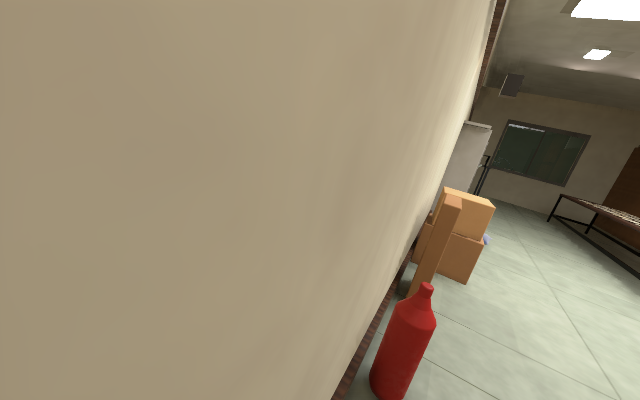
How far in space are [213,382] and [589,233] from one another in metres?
9.679

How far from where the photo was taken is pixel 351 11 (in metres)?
0.223

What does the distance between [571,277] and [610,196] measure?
6125mm

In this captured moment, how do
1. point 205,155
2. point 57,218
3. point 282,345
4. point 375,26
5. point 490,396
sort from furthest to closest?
point 490,396 > point 282,345 > point 375,26 > point 205,155 > point 57,218

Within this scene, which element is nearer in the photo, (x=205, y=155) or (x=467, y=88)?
(x=205, y=155)

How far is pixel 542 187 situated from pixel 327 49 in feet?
34.252

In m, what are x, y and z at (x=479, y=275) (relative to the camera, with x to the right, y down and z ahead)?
(1.719, 0.814, 2.923)

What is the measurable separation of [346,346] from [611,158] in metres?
10.303

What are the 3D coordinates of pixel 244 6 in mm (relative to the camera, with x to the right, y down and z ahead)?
(-37, -96, 134)

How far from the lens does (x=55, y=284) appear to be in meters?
0.104

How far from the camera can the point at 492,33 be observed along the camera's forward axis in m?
1.628

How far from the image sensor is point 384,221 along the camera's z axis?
0.750 metres

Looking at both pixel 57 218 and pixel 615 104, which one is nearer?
pixel 57 218

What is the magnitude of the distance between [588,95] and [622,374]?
25.309 ft

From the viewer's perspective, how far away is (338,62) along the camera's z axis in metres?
0.233

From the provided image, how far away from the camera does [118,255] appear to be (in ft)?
0.399

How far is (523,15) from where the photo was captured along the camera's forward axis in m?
3.917

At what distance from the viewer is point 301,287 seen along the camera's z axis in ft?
1.137

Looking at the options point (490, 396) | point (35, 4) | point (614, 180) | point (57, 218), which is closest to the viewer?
point (35, 4)

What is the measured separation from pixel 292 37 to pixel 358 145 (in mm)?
193

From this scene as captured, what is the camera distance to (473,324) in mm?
2061

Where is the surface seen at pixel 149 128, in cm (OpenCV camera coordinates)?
(-7.2, -3.0, 11.5)

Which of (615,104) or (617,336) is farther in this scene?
(615,104)
